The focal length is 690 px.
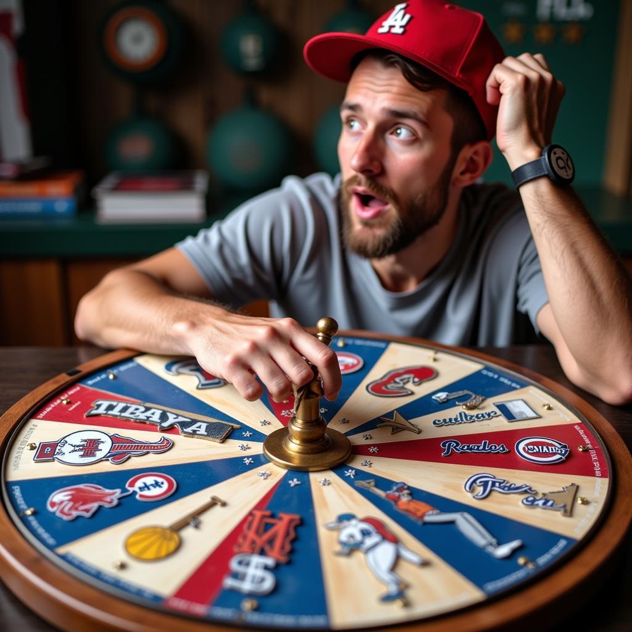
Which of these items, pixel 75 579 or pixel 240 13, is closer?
pixel 75 579

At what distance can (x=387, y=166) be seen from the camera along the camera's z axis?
1497 mm

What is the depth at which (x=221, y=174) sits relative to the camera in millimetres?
2986

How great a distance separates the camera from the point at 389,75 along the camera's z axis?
147 centimetres

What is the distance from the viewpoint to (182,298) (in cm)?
134

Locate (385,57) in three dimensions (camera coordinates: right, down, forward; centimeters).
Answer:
(15, -56, 149)

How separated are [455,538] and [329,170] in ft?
7.84

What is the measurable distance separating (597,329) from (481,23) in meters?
0.71

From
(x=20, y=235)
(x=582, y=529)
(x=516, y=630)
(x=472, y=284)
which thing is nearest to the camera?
(x=516, y=630)

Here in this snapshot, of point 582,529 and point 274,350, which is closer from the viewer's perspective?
point 582,529

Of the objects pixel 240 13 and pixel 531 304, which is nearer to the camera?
pixel 531 304

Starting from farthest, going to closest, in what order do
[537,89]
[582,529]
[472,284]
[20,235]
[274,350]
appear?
[20,235] → [472,284] → [537,89] → [274,350] → [582,529]

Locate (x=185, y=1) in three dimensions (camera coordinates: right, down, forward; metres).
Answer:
(-0.57, -1.38, 3.04)

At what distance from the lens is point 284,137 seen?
9.71ft

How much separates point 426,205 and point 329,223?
0.90ft

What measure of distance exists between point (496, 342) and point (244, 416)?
0.89 m

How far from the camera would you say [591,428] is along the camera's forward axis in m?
1.00

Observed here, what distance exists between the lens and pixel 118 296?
1.40 meters

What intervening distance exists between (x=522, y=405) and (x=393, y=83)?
764 millimetres

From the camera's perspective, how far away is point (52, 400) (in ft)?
3.49

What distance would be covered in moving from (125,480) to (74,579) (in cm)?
19

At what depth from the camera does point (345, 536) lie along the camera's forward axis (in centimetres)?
75

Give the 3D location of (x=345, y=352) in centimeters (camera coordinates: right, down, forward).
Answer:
(5, 7, 126)
